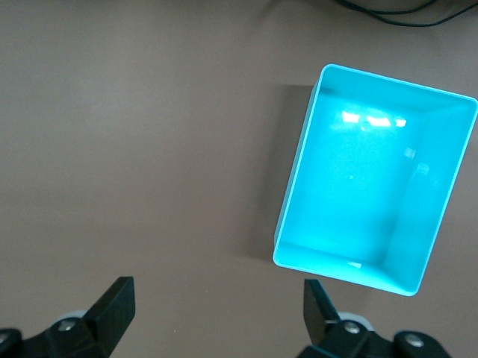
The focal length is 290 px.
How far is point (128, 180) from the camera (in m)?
0.552
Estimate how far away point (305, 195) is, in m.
0.546
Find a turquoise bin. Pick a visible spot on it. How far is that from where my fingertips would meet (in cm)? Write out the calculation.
Where the fingertips would meet: pixel (221, 285), depth ≈ 16.4 cm
Turquoise bin: pixel (384, 139), depth ≈ 53.1 cm
Ahead = object depth - fingertip depth = 53.1 - 16.4 = 36.7 cm
Right of the fingertips ≈ 27.6 cm
Down from the fingertips ≈ -13.4 cm
Distance = √(ahead² + right² + down²) = √(36.7² + 27.6² + (-13.4)²) = 47.8 cm
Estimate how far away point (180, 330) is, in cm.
58.5
